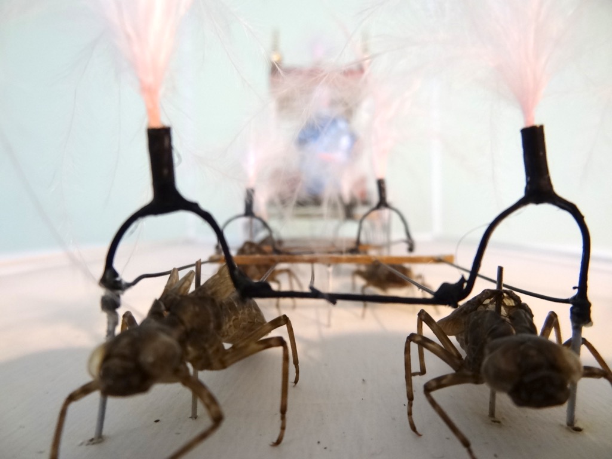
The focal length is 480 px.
| which nearer the dried insect specimen seen at (x=384, y=277) vs the black vertical tube seen at (x=161, y=165) | The black vertical tube |
| length of the black metal frame seen at (x=444, y=290) | 4.7cm |
